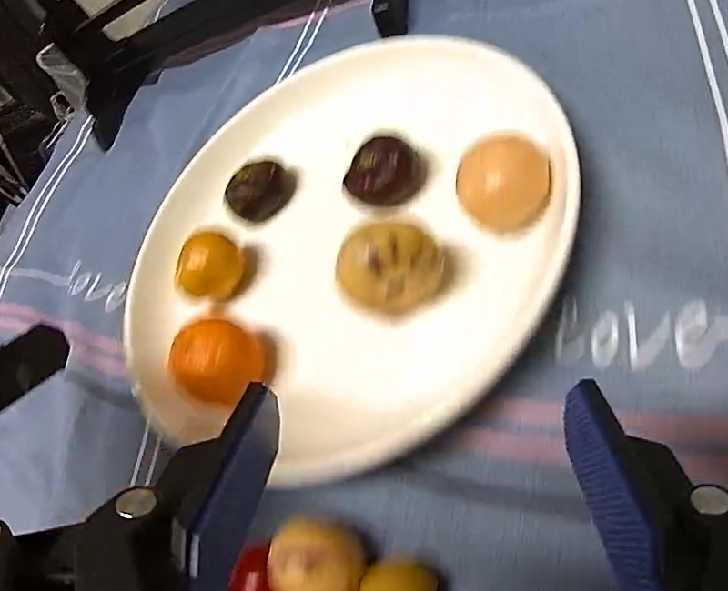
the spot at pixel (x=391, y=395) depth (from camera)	0.235 meters
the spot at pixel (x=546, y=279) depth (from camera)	0.193 meters
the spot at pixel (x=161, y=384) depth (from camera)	0.276 meters
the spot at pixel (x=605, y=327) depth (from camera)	0.204 meters
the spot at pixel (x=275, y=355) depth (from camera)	0.278 meters
